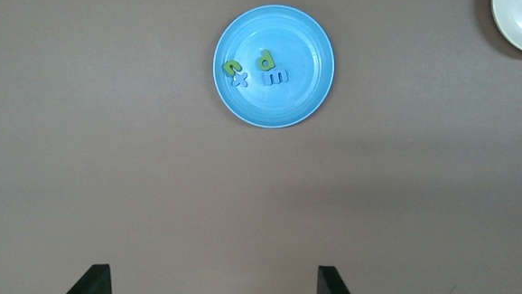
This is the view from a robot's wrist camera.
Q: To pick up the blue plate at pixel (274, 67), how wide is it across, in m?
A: It measures about 0.20m.
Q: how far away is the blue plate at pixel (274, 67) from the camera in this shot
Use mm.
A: That's 595mm.
